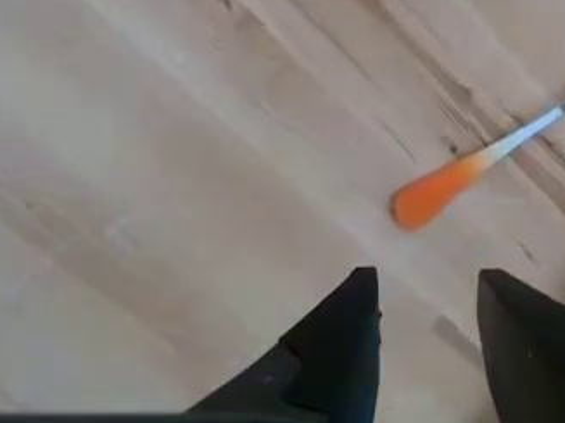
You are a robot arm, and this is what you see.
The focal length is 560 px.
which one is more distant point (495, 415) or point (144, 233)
point (495, 415)

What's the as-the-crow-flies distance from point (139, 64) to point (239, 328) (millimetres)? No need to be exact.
122

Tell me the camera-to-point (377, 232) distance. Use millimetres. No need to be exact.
271

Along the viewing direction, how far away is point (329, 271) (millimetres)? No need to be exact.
267

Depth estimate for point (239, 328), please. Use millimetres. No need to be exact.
259

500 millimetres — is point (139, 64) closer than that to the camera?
Yes

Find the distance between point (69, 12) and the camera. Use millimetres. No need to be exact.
241

